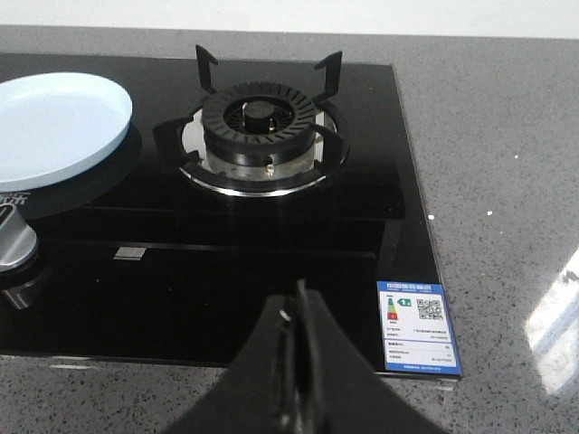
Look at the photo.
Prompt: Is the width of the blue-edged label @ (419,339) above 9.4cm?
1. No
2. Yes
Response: 1

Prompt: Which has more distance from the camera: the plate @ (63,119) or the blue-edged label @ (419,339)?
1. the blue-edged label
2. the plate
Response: 2

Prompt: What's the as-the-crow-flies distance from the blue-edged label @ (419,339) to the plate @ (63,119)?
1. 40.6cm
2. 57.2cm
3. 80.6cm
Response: 1

